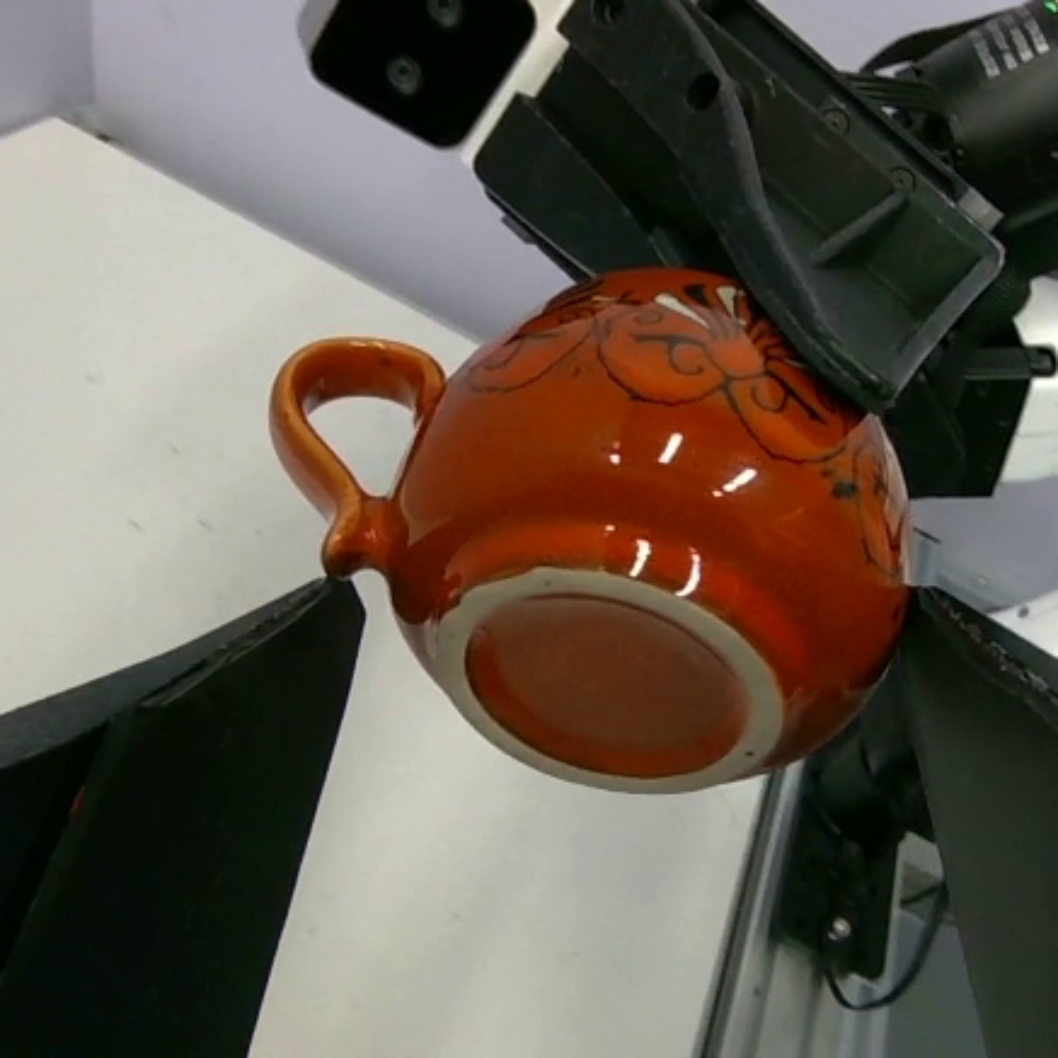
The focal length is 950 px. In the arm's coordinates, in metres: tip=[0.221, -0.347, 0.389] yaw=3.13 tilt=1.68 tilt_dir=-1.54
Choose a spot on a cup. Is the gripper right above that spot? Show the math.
Cup: at (635, 538)
Where the gripper would land: (624, 603)
Gap right in the picture: about -0.009 m
Gap up in the picture: about -0.015 m, ignoring height (the point only appears above the landing spot because of the viewpoint)
Picture right, in the arm's axes = (cos(yaw), sin(yaw)) = (cos(3.13), sin(3.13)) = (-1.000, 0.012)
Picture up, in the arm's axes = (-sin(yaw), cos(yaw)) = (-0.012, -1.000)
Move = gap right * picture right + gap up * picture up = -0.009 * (-1.000, 0.012) + (-0.015) * (-0.012, -1.000) = (0.009, 0.015) m
New position = tip + move = (0.221, -0.347) + (0.009, 0.015) = (0.230, -0.332) m
Distance to move = sqrt(0.009^2 + 0.015^2) = 0.017 m
Lined up (within 0.02 m)? 0.017 < 0.02, so yes
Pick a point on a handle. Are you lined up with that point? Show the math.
Handle: at (335, 369)
Where the gripper would land: (624, 603)
Gap right in the picture: about -0.054 m
Gap up in the picture: about 0.038 m
Picture right, in the arm's axes = (cos(yaw), sin(yaw)) = (cos(3.13), sin(3.13)) = (-1.000, 0.012)
Picture up, in the arm's axes = (-sin(yaw), cos(yaw)) = (-0.012, -1.000)
Move = gap right * picture right + gap up * picture up = -0.054 * (-1.000, 0.012) + 0.038 * (-0.012, -1.000) = (0.054, -0.039) m
New position = tip + move = (0.221, -0.347) + (0.054, -0.039) = (0.275, -0.386) m
Distance to move = sqrt(0.054^2 + (-0.039)^2) = 0.067 m
Lined up (within 0.02 m)? 0.067 >= 0.02, so no
